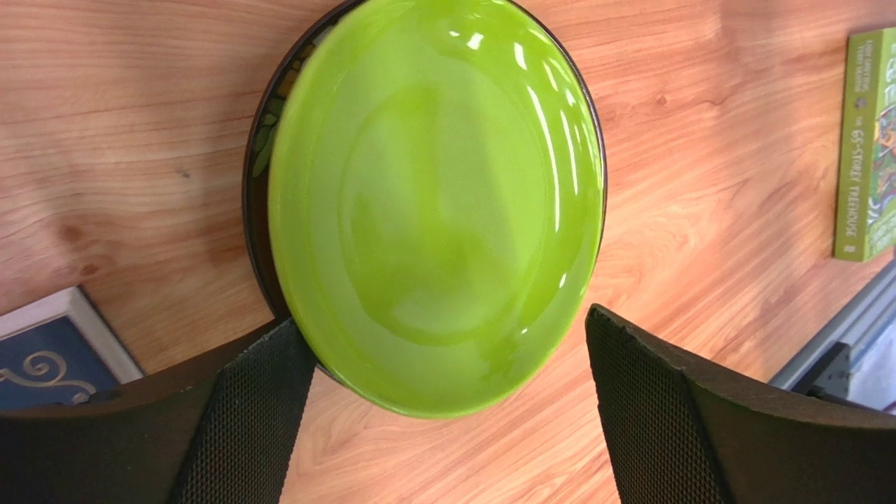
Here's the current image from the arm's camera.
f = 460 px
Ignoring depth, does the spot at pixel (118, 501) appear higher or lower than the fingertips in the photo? In the photo, the spot at pixel (118, 501) appears lower than the fingertips.
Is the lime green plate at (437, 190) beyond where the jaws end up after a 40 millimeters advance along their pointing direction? no
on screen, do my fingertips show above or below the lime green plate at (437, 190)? The fingertips appear below the lime green plate at (437, 190) in the image.
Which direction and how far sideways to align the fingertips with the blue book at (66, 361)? That's 93 millimeters left.
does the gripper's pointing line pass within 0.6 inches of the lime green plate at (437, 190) no
